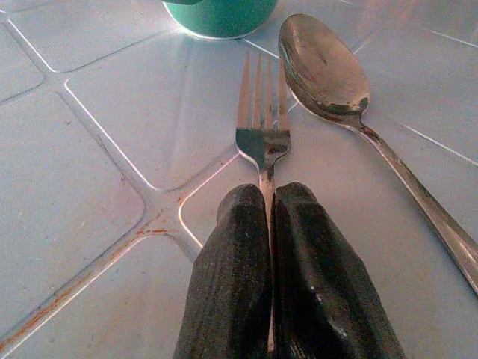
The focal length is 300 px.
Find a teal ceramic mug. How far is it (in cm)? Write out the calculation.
Pixel: (213, 19)
Edge pixels: (175, 19), (265, 19)
Span in the image = 265 − 175 = 90 px
Actual span ≈ 5.4 cm
Depth = focal length × actual span ÷ span in the image = 300 × 5.4 ÷ 90 = 18.0 cm
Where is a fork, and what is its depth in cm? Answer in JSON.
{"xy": [263, 141], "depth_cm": 12.6}
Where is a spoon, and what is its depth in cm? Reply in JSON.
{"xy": [326, 78], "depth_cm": 13.6}
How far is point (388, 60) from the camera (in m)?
0.172
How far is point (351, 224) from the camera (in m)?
0.101
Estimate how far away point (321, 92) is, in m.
0.134
